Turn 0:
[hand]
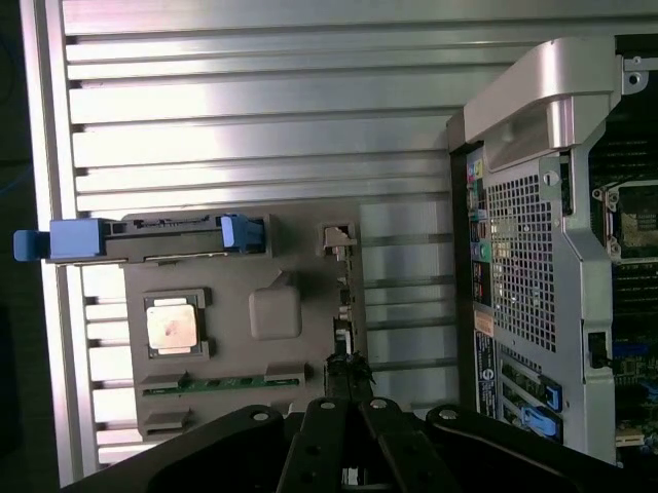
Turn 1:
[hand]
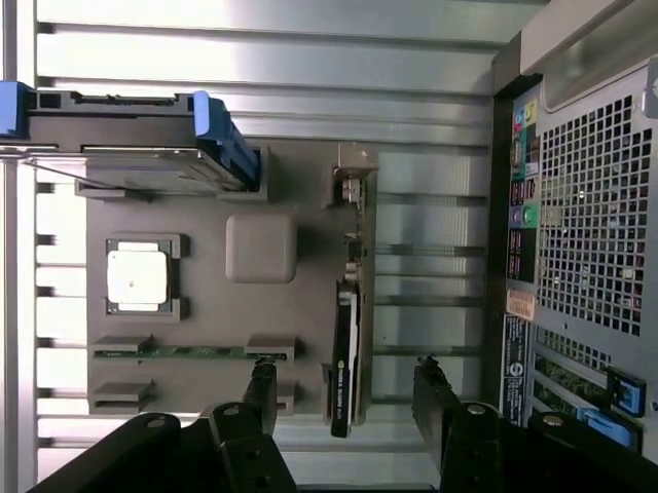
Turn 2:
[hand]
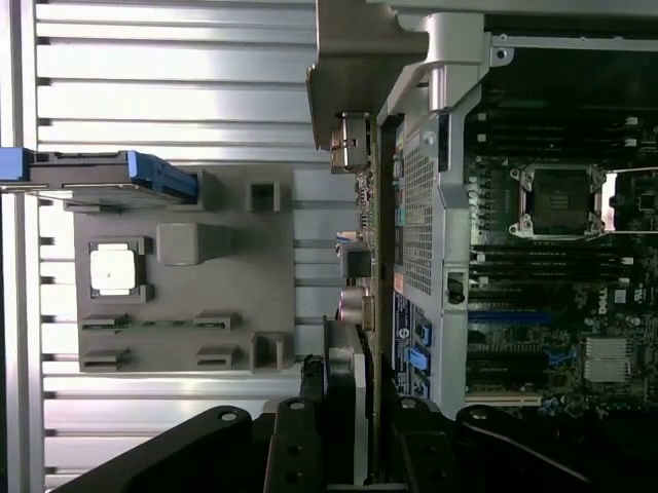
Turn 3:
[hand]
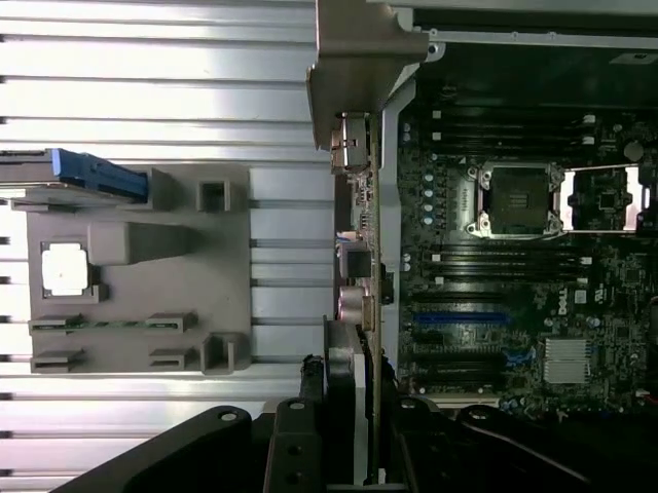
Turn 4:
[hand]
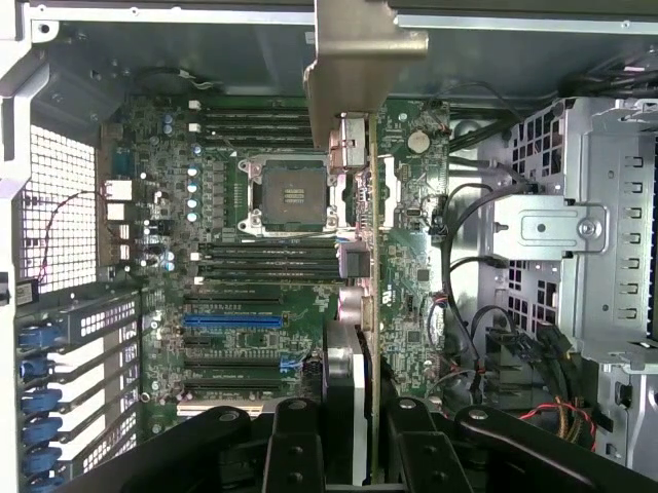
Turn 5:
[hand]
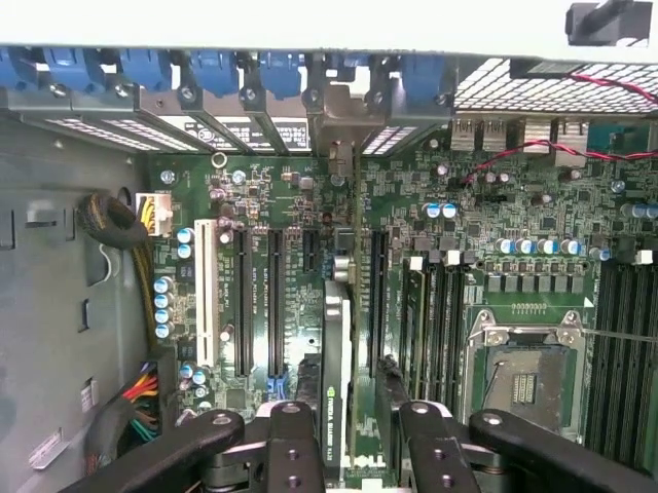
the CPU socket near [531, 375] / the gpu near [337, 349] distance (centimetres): 15.0
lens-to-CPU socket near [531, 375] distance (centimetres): 25.3
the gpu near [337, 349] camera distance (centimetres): 17.6
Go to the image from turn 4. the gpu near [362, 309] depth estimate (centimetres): 13.1
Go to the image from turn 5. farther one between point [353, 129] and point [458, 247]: point [458, 247]
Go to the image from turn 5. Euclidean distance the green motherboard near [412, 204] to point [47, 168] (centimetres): 18.1
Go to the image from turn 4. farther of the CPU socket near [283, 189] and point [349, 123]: CPU socket near [283, 189]
